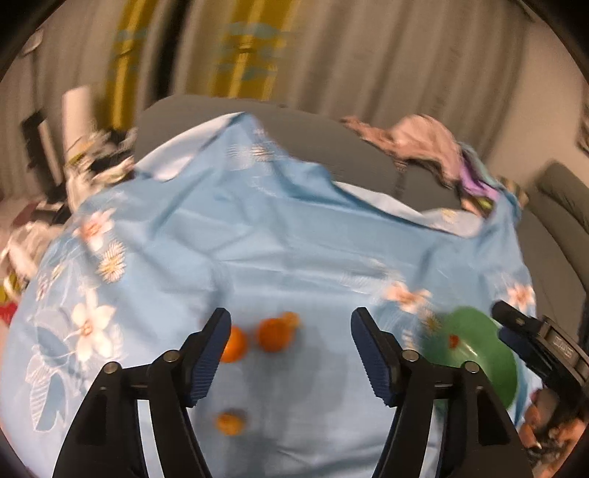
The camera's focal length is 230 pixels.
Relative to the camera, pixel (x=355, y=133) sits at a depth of 57.4 cm.
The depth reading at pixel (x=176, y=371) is 6.5 cm.
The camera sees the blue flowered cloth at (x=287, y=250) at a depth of 36.9 cm.
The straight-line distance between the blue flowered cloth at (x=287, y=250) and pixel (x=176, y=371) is 30.9 cm.
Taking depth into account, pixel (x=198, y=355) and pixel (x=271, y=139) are 50.5 cm apart.
